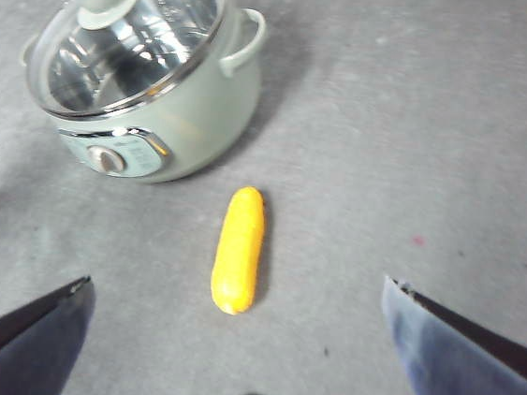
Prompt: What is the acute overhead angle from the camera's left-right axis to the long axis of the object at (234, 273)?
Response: 83°

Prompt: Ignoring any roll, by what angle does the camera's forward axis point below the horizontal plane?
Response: 58°

